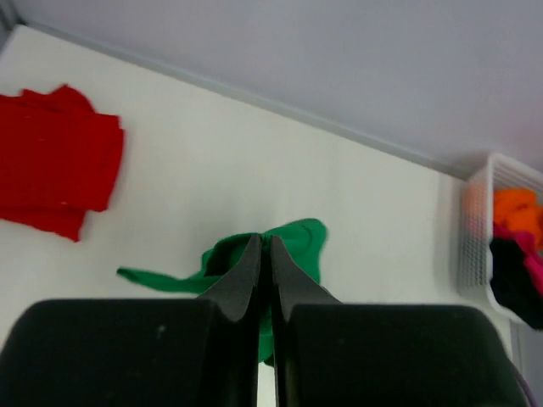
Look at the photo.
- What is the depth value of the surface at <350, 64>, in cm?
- Estimated at 56.3 centimetres.
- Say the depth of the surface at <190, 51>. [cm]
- It's about 59.0 centimetres away.
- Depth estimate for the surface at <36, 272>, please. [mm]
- It's roughly 480 millimetres from the lens.
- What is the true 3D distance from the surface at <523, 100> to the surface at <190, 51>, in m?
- I'd say 0.593 metres.
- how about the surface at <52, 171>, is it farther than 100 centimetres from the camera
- no
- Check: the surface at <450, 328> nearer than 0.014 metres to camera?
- no
